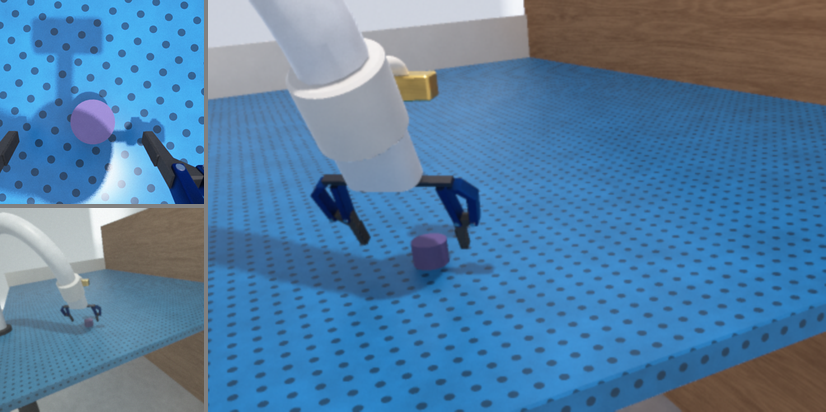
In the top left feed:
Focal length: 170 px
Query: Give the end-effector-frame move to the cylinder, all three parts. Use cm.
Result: right: 1.0cm; up: 0.9cm; forward: 0.7cm
